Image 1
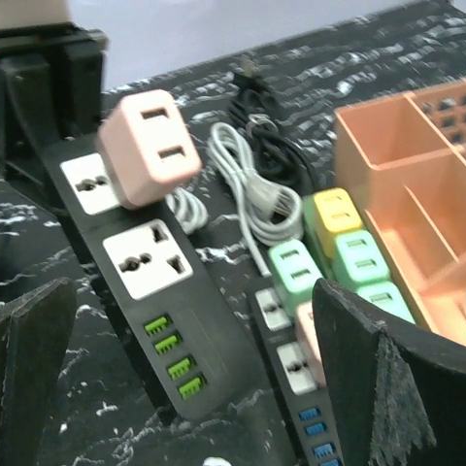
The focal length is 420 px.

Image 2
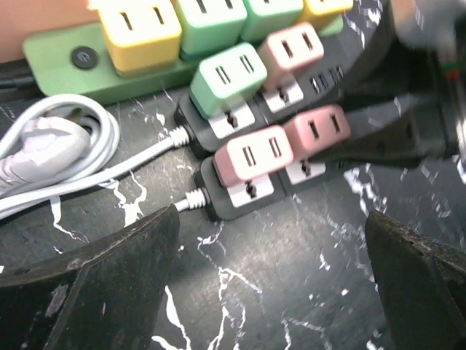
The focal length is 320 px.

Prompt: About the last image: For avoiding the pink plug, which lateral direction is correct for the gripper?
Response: left

